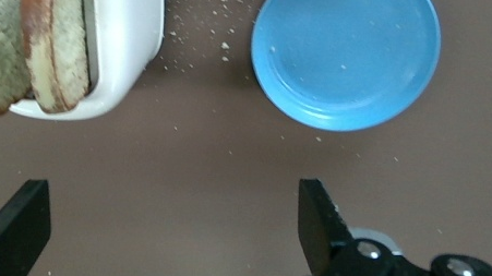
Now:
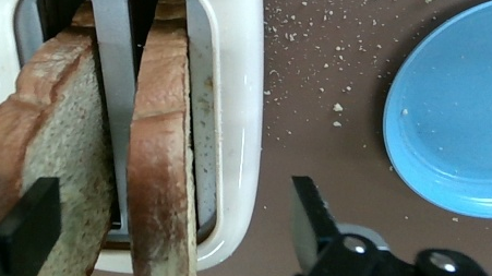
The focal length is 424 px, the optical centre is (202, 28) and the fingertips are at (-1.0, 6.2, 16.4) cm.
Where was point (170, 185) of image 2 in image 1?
[42, 4]
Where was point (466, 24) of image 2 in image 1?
out of view
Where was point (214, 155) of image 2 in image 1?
[95, 29]
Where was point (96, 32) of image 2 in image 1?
out of view
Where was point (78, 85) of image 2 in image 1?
out of view
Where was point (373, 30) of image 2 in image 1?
out of view
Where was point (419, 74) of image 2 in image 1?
[280, 19]
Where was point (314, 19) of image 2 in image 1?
out of view
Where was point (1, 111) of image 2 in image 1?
out of view
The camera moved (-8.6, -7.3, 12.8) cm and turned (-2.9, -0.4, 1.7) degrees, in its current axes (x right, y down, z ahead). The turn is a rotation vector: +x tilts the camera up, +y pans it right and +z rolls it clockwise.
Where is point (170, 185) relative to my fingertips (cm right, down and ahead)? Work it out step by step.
In image 1: (42, 4)
Lens distortion: small
With the camera's turn undone = (42, 4) rotated by (2.9, 0.4, -1.7) degrees = (44, -13)
Disparity in y = -13 - 185 = -198 px
Pixels from centre = -13 - 28 = -41 px
Depth = (focal length * move down - pixels from centre * move ahead) / disparity = (424 * (-7.3) - (-41) * 12.8) / (-198) = (-3095.2 - (-524.8)) / (-198) = -2570.4 / (-198) = 13.0 cm
Right of the camera = (x - centre x) * depth / focal length = (170 - 202) * 13.0 / 424 = -1.0 cm
Down from the camera = (y - centre y) * depth / focal length = (185 - 28) * 13.0 / 424 = 4.8 cm
Offset = (right, down, depth) - fingertips = (-1.0, 4.8, 13.0) - (-1.0, 6.2, 16.4) = (0.0, -1.4, -3.4) cm
Between the fingers? maybe
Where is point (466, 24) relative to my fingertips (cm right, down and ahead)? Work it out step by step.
In image 1: out of view, so can't triangulate
Depth by eye: about 31.4 cm
Right of the camera: about 19.8 cm
Down from the camera: about -0.3 cm
Offset = (right, down, depth) - fingertips = (19.8, -0.3, 31.4) - (-1.0, 6.2, 16.4) = (20.8, -6.5, 15.0) cm
Between the fingers? no
